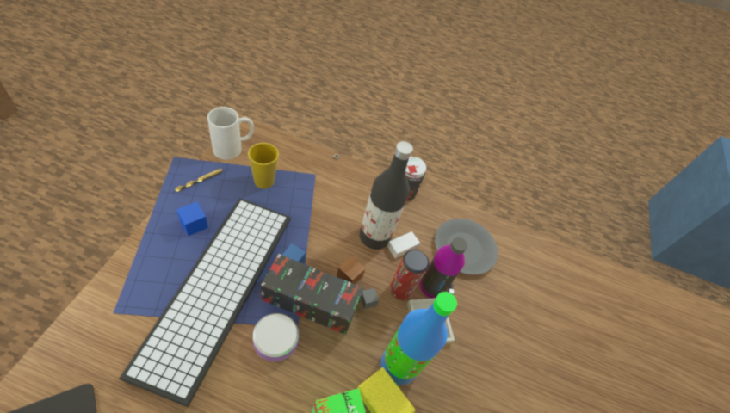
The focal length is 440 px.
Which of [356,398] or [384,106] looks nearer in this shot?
[356,398]

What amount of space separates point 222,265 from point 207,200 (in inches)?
7.45

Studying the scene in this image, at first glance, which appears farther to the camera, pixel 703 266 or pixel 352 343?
pixel 703 266

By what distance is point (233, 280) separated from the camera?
0.892 meters

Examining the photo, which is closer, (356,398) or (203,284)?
(356,398)

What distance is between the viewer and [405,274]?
860mm

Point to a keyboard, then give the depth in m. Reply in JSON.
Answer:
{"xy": [207, 305], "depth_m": 0.853}

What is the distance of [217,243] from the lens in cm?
93.5

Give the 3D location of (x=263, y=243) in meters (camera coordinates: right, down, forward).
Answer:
(-0.221, 0.080, 0.955)

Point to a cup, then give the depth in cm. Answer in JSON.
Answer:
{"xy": [263, 170], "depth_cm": 99.8}

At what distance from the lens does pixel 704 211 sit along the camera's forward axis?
180.7 cm

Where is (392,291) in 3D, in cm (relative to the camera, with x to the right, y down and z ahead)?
(5.8, 18.2, 94.1)

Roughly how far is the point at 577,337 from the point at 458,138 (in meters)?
1.499

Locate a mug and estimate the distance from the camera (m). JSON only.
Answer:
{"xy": [229, 135], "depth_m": 1.038}

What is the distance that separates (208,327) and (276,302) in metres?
0.133

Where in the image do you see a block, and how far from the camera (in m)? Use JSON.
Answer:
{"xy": [403, 244], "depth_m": 1.006}

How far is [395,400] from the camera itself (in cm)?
78.7

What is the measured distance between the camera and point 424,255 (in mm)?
865

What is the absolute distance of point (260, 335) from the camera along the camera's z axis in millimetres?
817

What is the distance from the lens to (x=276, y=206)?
1037mm

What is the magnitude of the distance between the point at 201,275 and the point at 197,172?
289 mm
